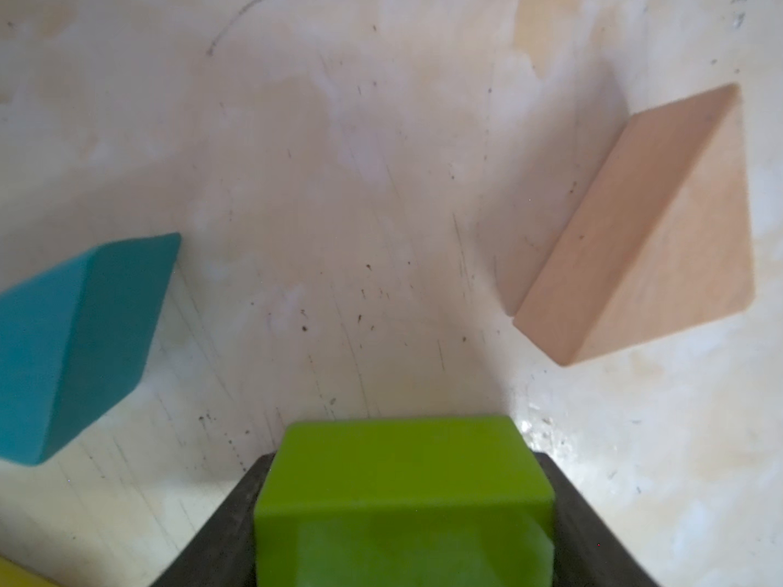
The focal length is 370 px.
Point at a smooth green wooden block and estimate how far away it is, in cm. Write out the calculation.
Pixel: (403, 512)
Edges: (254, 513), (552, 513)
Size in pixels = 552 − 254 = 298 px
True size ≈ 5.8 cm
Distance = focal length × true size / size in pixels = 370 × 5.8 / 298 = 7.2 cm
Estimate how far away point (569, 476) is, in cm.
10.7
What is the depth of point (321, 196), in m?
0.089
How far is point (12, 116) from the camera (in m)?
0.081
